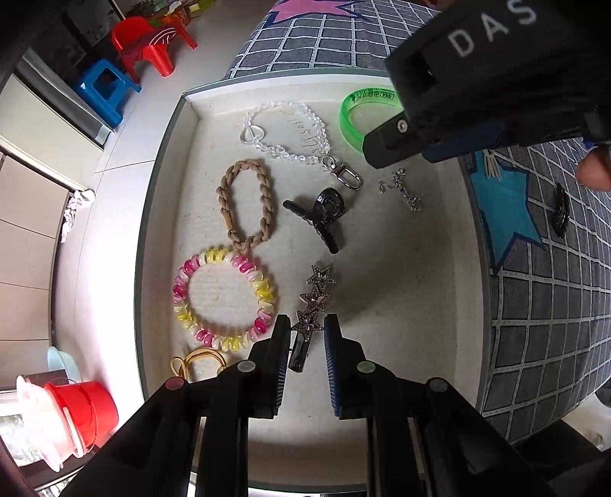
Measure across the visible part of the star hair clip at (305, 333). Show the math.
Physical span ≈ 6.6 cm
Endpoints: (295, 372), (323, 268)
Span in the image = sqrt((323 - 295)^2 + (372 - 268)^2) = 108 px
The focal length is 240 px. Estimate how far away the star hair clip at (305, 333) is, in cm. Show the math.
Distance = focal length * physical span / span in the image = 240 * 6.6 / 108 = 14.7 cm
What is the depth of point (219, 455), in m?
0.039
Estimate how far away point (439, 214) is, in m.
0.144
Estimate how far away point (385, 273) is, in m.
0.140
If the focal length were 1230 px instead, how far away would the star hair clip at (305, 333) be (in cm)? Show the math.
Distance = focal length * physical span / span in the image = 1230 * 6.6 / 108 = 75.2 cm
